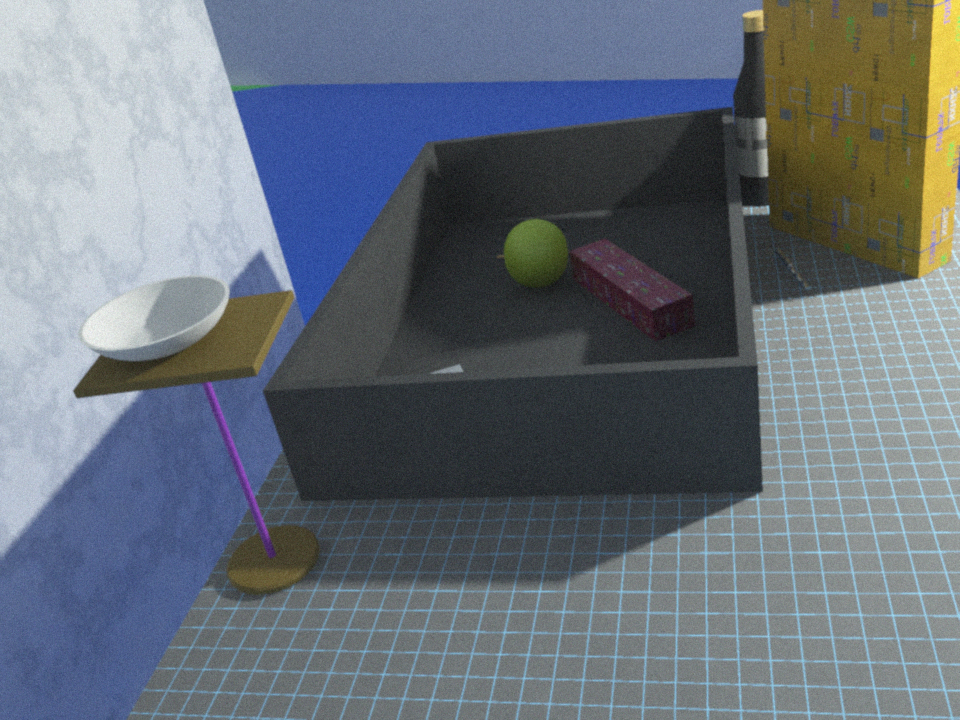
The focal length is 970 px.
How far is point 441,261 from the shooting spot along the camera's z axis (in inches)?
49.50

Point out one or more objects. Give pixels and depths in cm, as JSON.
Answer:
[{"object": "bowl", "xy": [156, 318], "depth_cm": 72.4}]

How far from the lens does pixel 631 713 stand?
621mm

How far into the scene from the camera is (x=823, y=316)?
0.984m

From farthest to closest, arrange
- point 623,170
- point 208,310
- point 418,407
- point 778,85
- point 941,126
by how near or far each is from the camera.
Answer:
point 623,170, point 778,85, point 941,126, point 418,407, point 208,310

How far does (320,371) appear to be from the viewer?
902 millimetres

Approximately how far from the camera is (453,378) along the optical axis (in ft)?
2.551

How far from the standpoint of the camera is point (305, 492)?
870mm

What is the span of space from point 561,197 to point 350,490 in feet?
1.969

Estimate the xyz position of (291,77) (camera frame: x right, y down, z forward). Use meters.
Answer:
(-1.140, -1.708, 5.886)

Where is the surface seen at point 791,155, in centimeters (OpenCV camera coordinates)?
(35.1, -23.1, 109.8)

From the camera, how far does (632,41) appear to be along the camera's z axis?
462.3cm

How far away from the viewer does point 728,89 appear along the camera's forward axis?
433.6 centimetres

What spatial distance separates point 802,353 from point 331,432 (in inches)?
17.86

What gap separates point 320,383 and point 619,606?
0.990 feet

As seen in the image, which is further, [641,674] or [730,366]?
[730,366]

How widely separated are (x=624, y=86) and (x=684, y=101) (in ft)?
1.454

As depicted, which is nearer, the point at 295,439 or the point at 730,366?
the point at 730,366
